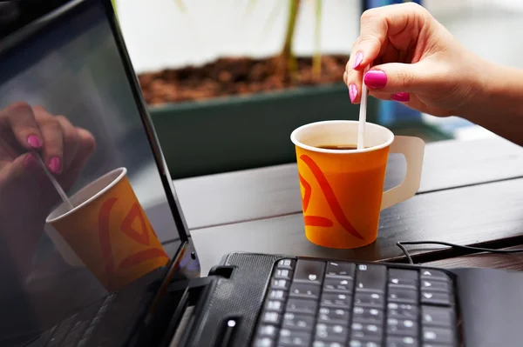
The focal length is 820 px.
the camera and the white plastic stirrer seen at (363, 115) less than 0.45 m apart? (Y/N) N
What's the depth of the paper cup handle seen at (412, 170) in this frame? A rough figure will do. Depth: 0.64 m.
What depth does the camera see the keyboard key seen at (370, 277) at? A rough figure will do. Maybe 0.52 m.
What's the range from the camera to pixel (458, 83)? A rough figure will do. I'd estimate 0.67 m.
What distance separates pixel (163, 266) from the camera? A rough figure will do. Roughly 0.53 m.
Is pixel (2, 170) located more distant from the camera compared to the orange paper cup seen at (349, 180)? (Y/N) N
Camera-to-pixel (141, 247) range? A rough figure will do. Roughly 0.52 m.
Find the real distance, not the image one, between the keyboard key seen at (370, 277) and the white plastic stirrer seen at (363, 115). A rough figure will do. It comes to 0.13 m.
